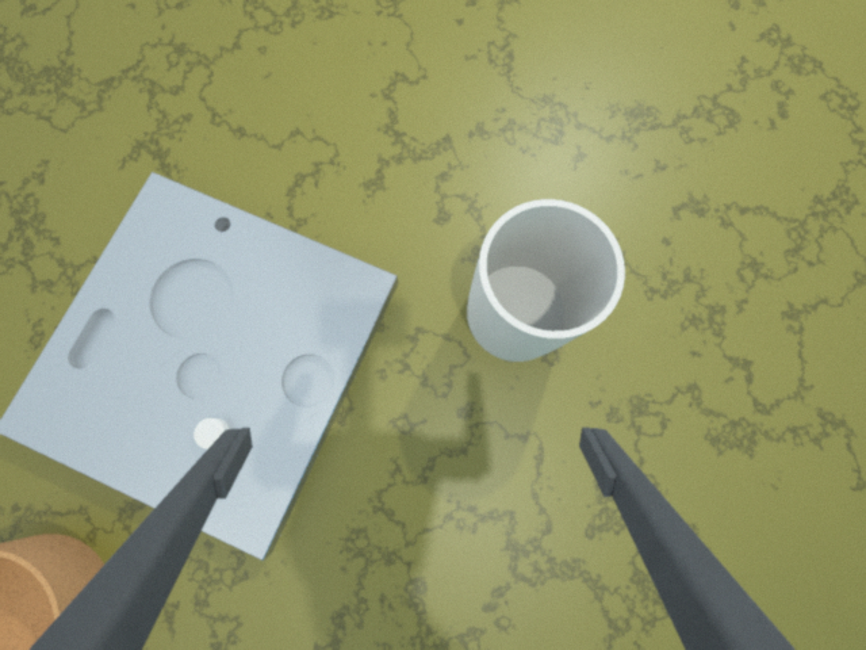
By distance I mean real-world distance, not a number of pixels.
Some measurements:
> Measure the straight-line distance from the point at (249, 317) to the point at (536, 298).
7.4 inches
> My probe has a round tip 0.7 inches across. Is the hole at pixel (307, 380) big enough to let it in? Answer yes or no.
yes
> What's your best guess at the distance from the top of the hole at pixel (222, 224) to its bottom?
0.4 inches
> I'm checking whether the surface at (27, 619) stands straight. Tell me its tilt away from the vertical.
90°
